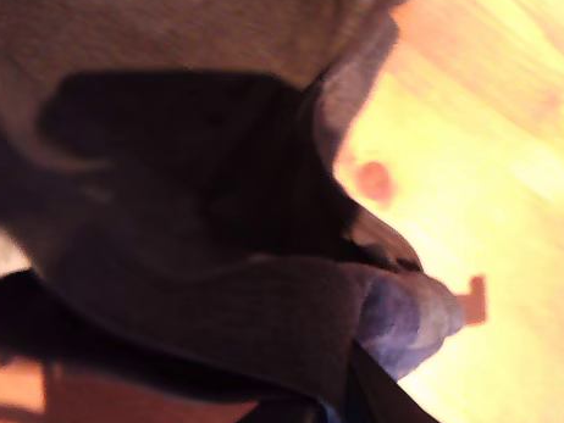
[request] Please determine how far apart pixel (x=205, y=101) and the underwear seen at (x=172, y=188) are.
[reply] roughly 1.4 in
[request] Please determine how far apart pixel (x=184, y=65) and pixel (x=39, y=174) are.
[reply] roughly 2.5 in
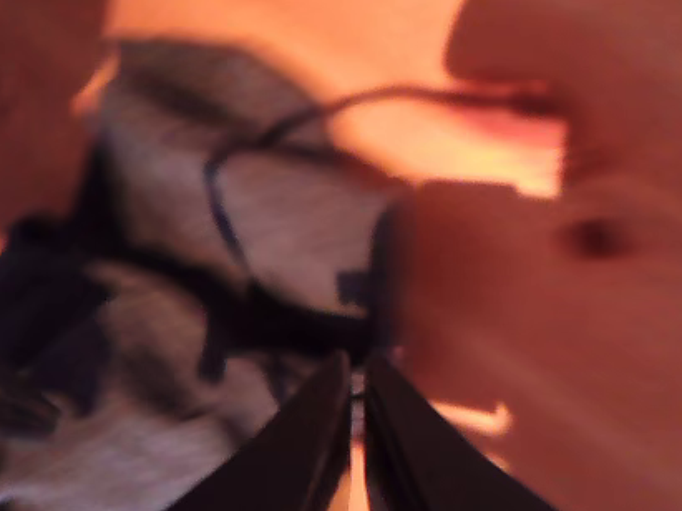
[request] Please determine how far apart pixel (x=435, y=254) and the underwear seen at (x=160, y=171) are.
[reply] roughly 3.9 in
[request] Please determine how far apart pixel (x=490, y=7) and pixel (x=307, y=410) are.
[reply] roughly 5.8 in
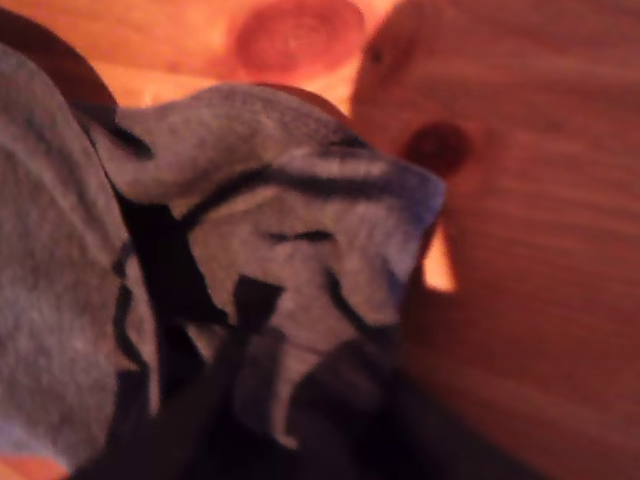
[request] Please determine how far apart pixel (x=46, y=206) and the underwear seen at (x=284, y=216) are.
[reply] roughly 2.5 in
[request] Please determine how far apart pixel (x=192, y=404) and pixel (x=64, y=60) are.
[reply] roughly 4.8 in
